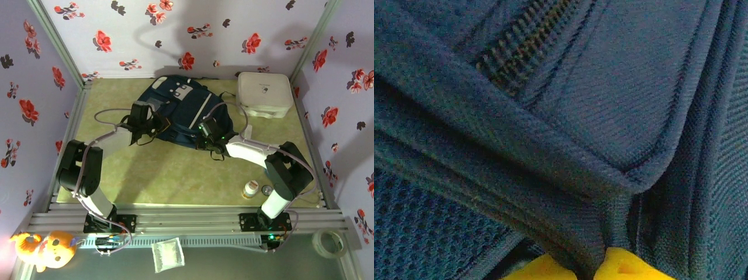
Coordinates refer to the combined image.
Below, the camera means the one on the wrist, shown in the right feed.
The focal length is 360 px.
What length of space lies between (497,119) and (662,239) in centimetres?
8.2

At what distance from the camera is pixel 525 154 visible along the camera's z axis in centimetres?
6.9

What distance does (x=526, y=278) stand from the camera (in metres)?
0.076

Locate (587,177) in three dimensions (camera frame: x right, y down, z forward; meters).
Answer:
(0.006, 0.008, 0.076)

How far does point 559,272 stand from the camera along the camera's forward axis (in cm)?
7.9

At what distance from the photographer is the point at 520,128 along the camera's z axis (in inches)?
2.60

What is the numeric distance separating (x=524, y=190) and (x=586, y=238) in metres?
0.017

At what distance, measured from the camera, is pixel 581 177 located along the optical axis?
0.248ft

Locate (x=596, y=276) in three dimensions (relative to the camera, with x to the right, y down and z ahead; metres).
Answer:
(0.008, 0.029, 0.075)

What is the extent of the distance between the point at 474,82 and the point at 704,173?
9.7cm

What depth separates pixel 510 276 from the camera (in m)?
0.077

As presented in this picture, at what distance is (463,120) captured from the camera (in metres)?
0.063

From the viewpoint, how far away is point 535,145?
0.069m

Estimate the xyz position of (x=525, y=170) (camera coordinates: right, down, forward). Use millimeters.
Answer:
(-7, 6, 72)

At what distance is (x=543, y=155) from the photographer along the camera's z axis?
71mm
